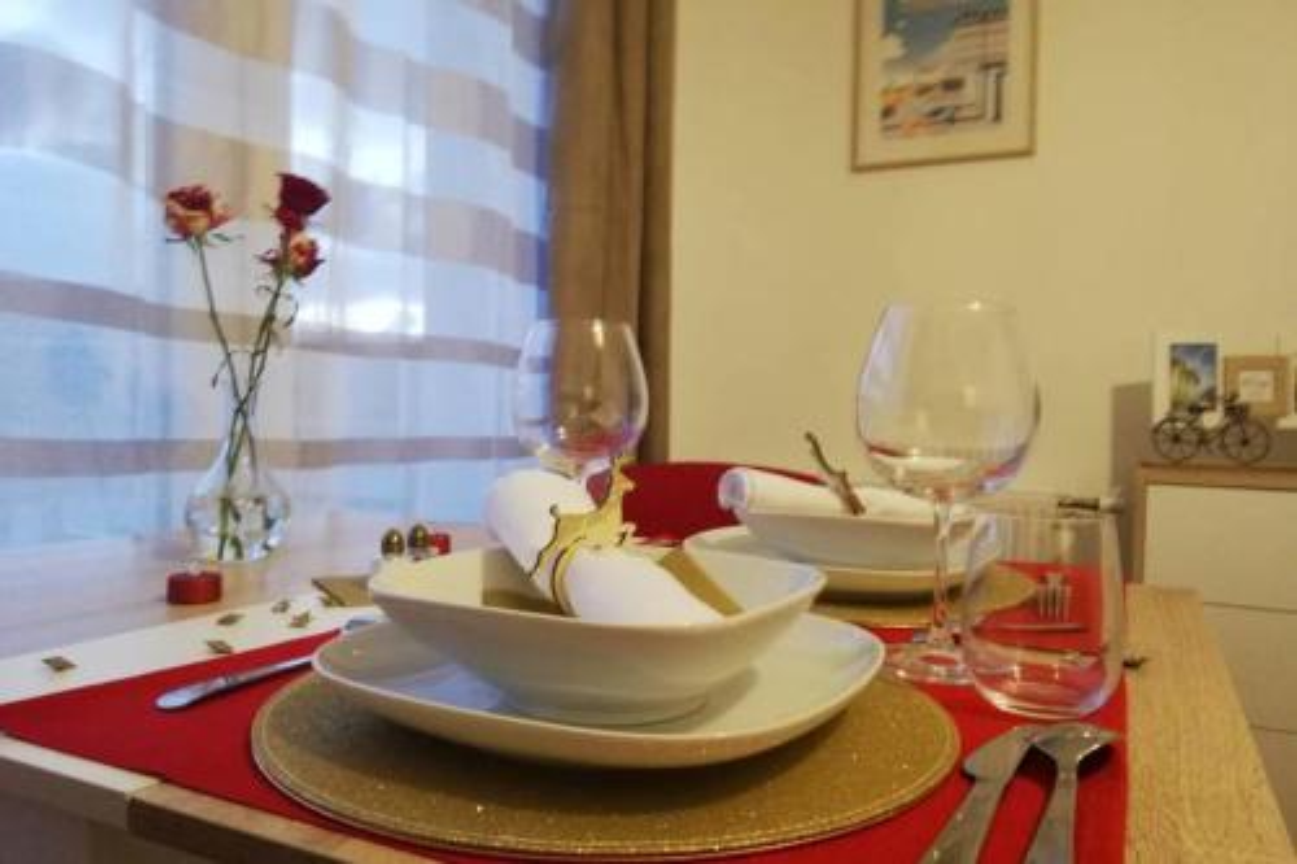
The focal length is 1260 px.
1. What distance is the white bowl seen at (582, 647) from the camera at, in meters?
approx. 0.52 meters
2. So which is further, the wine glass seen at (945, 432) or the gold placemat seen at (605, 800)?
the wine glass
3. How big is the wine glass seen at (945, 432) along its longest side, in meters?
approx. 0.24 meters
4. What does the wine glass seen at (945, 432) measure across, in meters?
approx. 0.11 meters
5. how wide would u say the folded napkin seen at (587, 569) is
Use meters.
approx. 0.05 meters
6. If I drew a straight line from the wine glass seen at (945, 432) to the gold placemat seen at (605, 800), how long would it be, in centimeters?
approx. 39 centimeters
